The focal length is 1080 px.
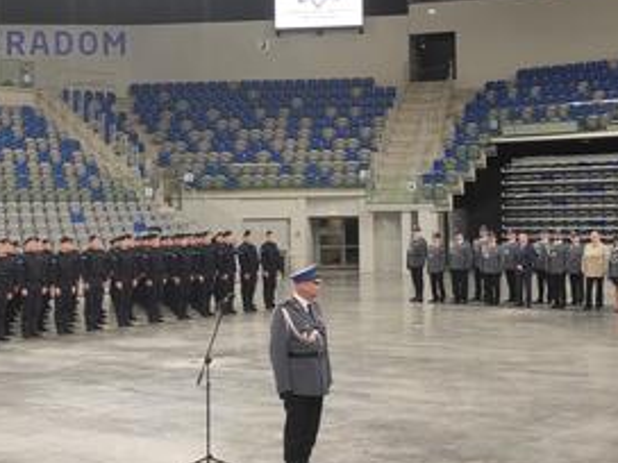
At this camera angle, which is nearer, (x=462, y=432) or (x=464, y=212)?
(x=462, y=432)

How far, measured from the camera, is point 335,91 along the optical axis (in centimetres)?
3330

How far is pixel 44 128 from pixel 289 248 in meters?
7.68

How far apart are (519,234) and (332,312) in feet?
13.0

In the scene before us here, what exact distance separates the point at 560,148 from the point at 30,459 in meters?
23.5

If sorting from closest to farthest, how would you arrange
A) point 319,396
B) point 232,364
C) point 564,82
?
point 319,396 < point 232,364 < point 564,82

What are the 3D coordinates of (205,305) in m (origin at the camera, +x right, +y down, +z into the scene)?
(-1.85, 1.31, 19.31)

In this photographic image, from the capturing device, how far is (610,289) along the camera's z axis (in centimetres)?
2329

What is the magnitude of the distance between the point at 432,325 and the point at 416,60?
60.5 feet

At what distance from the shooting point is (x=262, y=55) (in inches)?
1353

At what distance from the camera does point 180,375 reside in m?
12.1

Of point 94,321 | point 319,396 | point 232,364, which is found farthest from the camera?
point 94,321

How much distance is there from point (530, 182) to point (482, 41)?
5.09 metres

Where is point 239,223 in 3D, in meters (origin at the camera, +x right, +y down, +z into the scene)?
(-1.97, -0.24, 30.47)

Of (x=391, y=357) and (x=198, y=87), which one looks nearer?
(x=391, y=357)

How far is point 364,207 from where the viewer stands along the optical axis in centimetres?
3027

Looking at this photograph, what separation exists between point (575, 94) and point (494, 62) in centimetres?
386

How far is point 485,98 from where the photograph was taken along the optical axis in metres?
31.2

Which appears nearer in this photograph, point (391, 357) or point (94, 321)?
point (391, 357)

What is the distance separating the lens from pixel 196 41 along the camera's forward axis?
34.5 m

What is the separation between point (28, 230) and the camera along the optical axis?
79.8 feet

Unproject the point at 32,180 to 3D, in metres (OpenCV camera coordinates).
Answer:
(-6.93, -1.29, 26.77)

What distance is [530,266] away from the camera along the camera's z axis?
20211mm
